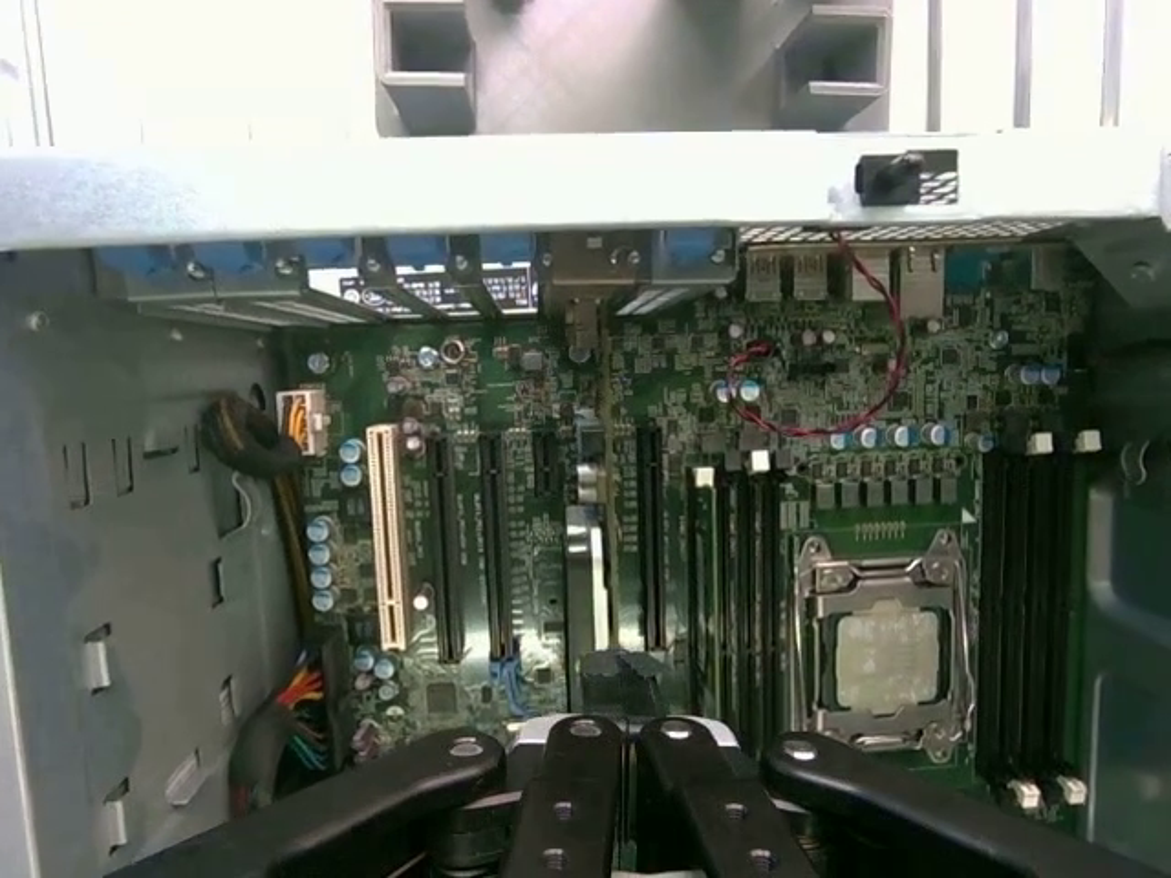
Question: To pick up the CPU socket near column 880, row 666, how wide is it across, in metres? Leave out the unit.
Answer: 0.075

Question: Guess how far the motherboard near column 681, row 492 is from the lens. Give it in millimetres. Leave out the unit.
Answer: 287

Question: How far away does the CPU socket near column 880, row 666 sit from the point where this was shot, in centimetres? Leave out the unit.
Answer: 29.4

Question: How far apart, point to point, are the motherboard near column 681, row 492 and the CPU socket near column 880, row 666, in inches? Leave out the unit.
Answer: 4.3

